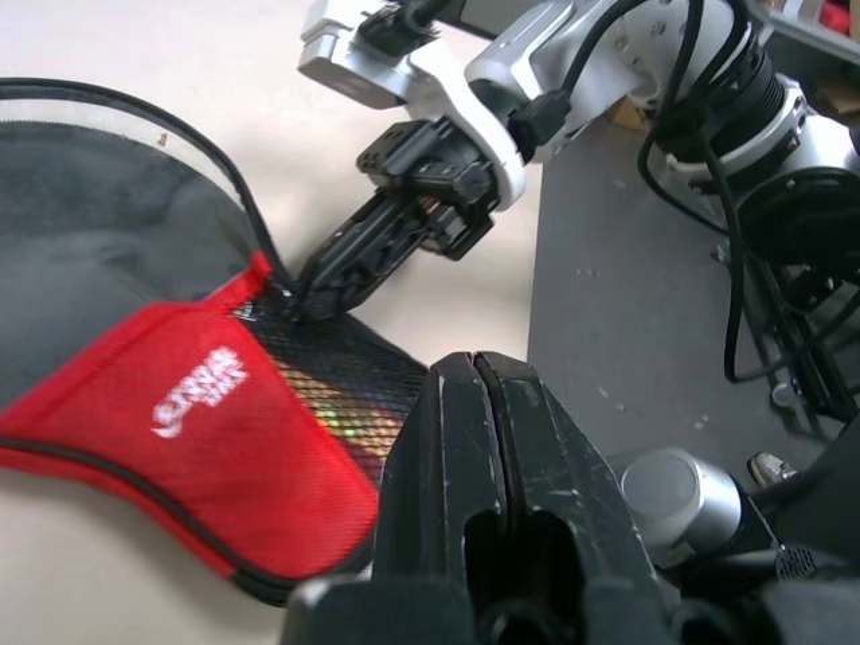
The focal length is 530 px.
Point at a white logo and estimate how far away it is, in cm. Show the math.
Pixel: (212, 379)
Edges: (154, 431), (237, 357)
Size in pixels = √((237 - 154)² + (431 - 357)²) = 111 px
Real size ≈ 4.2 cm
Depth = focal length × real size / size in pixels = 530 × 4.2 / 111 = 20.1 cm
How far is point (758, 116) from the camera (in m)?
0.265
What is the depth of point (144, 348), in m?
0.215
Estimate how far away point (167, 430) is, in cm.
20.0
